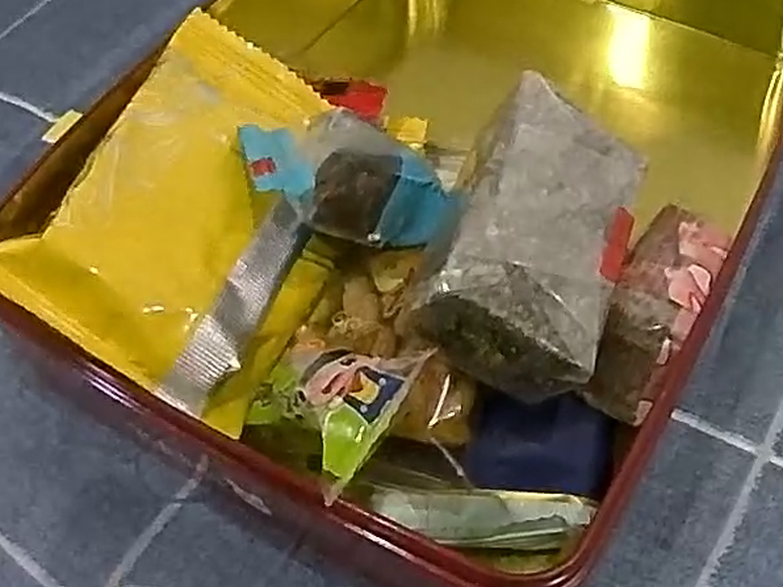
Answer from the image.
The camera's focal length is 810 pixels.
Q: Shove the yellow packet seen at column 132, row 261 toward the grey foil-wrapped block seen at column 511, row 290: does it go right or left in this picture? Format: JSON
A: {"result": "right"}
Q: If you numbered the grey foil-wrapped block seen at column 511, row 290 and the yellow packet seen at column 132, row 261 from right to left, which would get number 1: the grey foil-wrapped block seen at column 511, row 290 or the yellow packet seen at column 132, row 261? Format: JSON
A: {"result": "the grey foil-wrapped block"}
